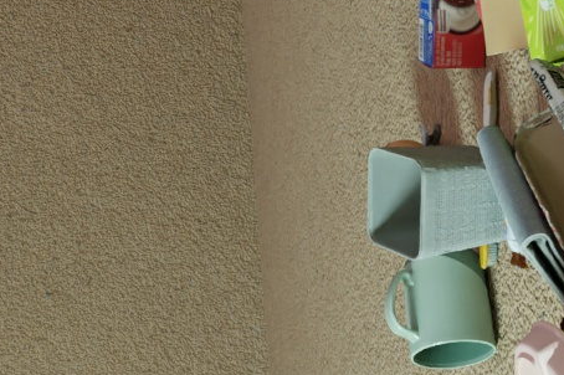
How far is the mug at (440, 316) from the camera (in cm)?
111.5
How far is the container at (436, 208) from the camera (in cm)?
103.3
